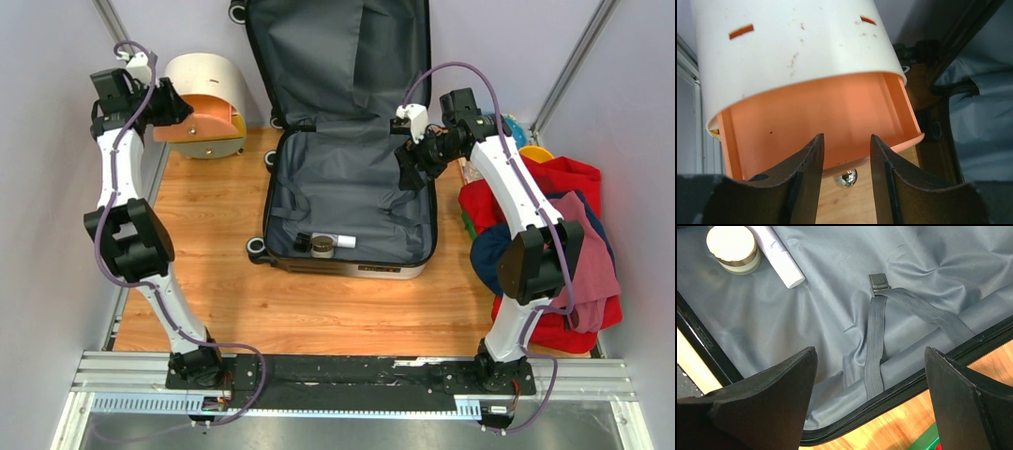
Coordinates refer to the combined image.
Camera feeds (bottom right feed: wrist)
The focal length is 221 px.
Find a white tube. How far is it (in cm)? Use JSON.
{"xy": [772, 247], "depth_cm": 30.6}
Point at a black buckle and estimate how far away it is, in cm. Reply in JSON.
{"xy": [879, 281], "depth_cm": 30.7}
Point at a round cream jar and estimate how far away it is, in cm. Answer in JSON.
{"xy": [732, 247], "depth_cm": 28.2}
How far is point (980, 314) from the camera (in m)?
0.23
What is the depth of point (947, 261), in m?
0.28
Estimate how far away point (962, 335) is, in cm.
22.9
